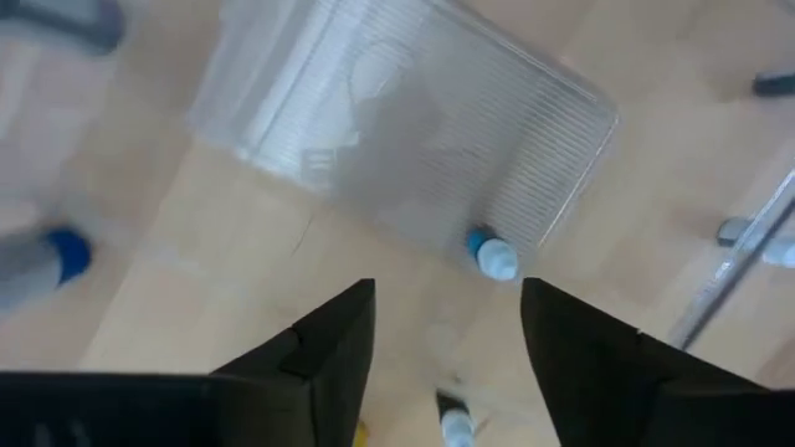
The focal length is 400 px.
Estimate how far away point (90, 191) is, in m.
0.214
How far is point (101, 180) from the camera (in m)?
0.213
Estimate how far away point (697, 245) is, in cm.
24.8
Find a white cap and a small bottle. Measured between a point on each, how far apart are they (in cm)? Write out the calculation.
White cap: at (498, 260), depth ≈ 21.1 cm
Small bottle: at (45, 258), depth ≈ 19.3 cm
Gap across the image ≈ 22.4 cm
Depth gap = 21.1 − 19.3 = 1.8 cm
Total distance = √(gap across the image² + depth gap²) = √(22.4² + 1.8²) = 22.5 cm
